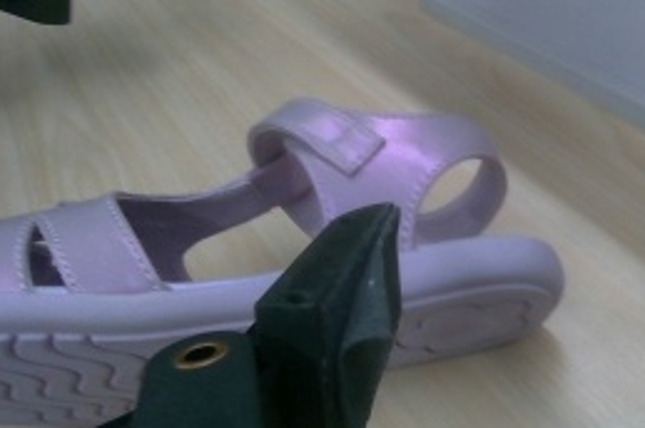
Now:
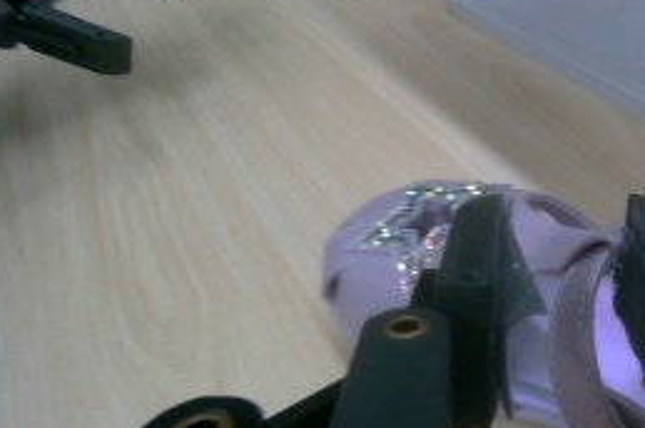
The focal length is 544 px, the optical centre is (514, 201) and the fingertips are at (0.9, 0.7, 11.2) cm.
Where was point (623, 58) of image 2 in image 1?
[596, 55]
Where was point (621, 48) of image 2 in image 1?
[593, 46]
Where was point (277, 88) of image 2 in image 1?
[246, 74]
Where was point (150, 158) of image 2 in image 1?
[110, 141]
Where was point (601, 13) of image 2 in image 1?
[573, 15]
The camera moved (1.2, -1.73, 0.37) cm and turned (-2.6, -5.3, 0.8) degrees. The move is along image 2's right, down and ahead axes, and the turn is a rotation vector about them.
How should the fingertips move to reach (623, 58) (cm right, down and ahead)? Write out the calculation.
Match in image 1: (596, 55)
Lens distortion: small
With the camera's turn undone = (596, 55) rotated by (2.6, 5.3, -0.8) degrees = (648, 24)
Disparity in y = 24 - 58 = -34 px
Pixels from centre = 24 - 201 = -177 px
Depth = (focal length * move down - pixels from centre * move ahead) / disparity = (544 * (-1.73) - (-177) * 0.37) / (-34) = (-941.12 - (-65.49)) / (-34) = -875.63 / (-34) = 25.8 cm
Right of the camera = (x - centre x) * depth / focal length = (623 - 514) * 25.8 / 544 = 5.2 cm
Down from the camera = (y - centre y) * depth / focal length = (58 - 201) * 25.8 / 544 = -6.8 cm
Offset = (right, down, depth) - fingertips = (5.2, -6.8, 25.8) - (0.9, 0.7, 11.2) = (4.3, -7.5, 14.6) cm
Between the fingers? no
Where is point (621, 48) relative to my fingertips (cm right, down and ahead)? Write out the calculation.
Match in image 1: (593, 46)
Lens distortion: small
With the camera's turn undone = (593, 46) rotated by (2.6, 5.3, -0.8) degrees = (644, 14)
Disparity in y = 14 - 48 = -34 px
Pixels from centre = 14 - 201 = -187 px
Depth = (focal length * move down - pixels from centre * move ahead) / disparity = (544 * (-1.73) - (-187) * 0.37) / (-34) = (-941.12 - (-69.19)) / (-34) = -871.93 / (-34) = 25.6 cm
Right of the camera = (x - centre x) * depth / focal length = (621 - 514) * 25.6 / 544 = 5.0 cm
Down from the camera = (y - centre y) * depth / focal length = (48 - 201) * 25.6 / 544 = -7.2 cm
Offset = (right, down, depth) - fingertips = (5.0, -7.2, 25.6) - (0.9, 0.7, 11.2) = (4.1, -7.9, 14.4) cm
Between the fingers? no
